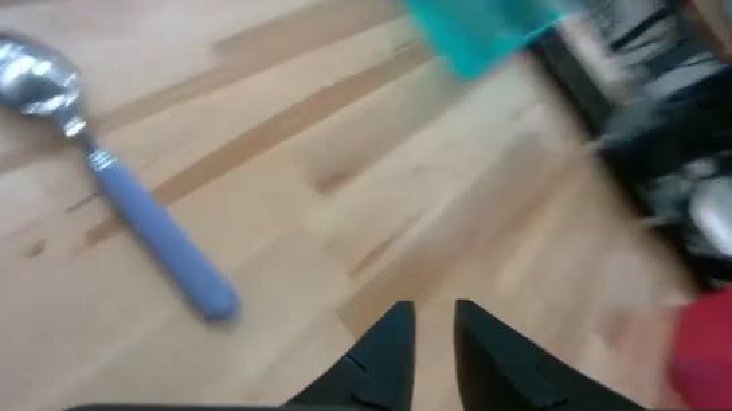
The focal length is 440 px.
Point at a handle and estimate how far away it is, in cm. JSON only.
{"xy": [204, 286], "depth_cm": 20.5}
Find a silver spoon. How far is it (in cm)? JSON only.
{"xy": [23, 74], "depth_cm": 19.2}
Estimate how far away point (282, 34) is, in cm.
29.5
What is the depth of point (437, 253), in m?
0.304
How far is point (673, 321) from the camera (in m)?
0.454
